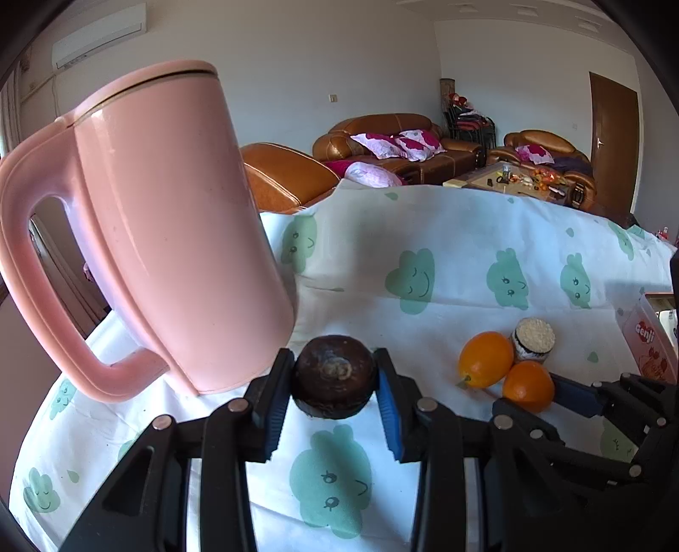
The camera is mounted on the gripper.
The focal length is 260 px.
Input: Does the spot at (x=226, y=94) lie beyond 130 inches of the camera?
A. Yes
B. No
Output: B
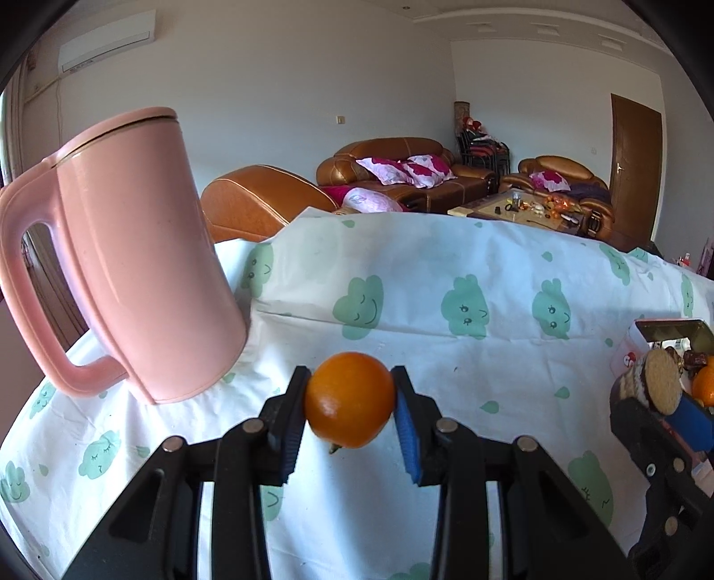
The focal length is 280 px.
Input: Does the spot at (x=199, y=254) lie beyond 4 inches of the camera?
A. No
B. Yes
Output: B
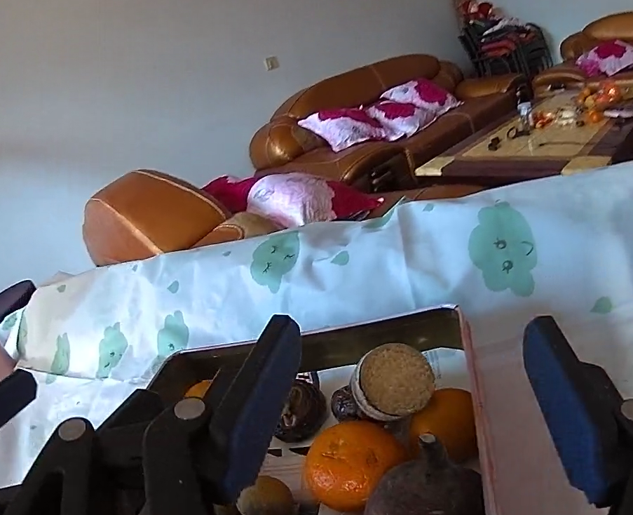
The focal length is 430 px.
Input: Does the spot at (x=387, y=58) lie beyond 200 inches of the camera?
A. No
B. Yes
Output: A
